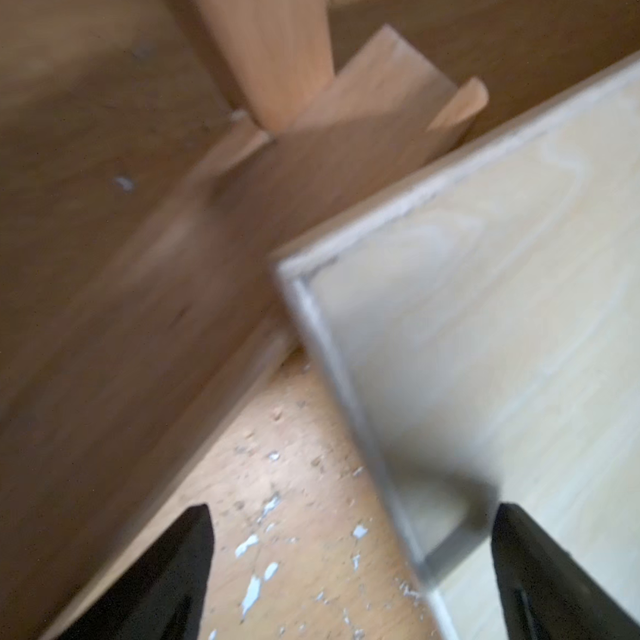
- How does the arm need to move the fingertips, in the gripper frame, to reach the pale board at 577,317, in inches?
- 2.5 inches to the right, 1.7 inches up, 1.0 inches forward.
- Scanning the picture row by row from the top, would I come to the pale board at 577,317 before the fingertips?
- Yes.
